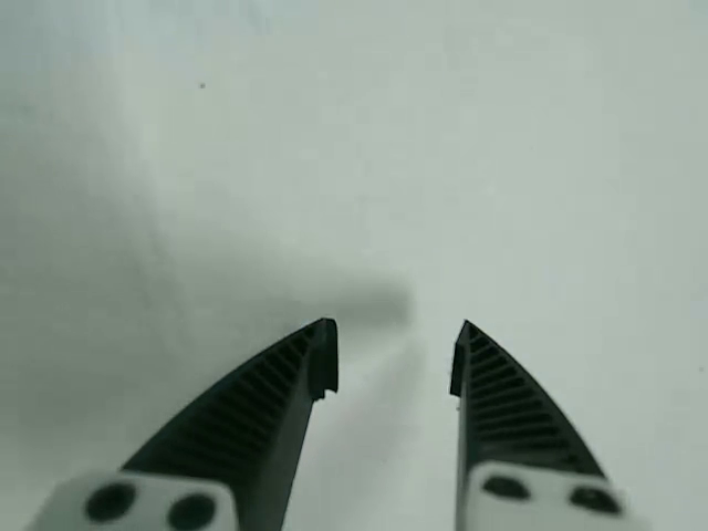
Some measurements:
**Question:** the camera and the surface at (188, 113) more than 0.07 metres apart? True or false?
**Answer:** true

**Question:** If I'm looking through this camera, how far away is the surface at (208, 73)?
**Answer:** ~0.11 metres

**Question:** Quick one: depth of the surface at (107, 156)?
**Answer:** ~0.11 metres

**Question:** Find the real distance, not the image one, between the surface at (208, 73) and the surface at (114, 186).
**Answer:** ~0.03 metres

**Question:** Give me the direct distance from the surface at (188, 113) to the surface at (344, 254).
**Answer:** ~0.05 metres

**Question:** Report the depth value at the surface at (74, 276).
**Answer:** ~0.12 metres

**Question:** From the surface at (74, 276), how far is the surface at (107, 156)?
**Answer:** ~0.03 metres

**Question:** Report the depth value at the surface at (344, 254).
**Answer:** ~0.13 metres

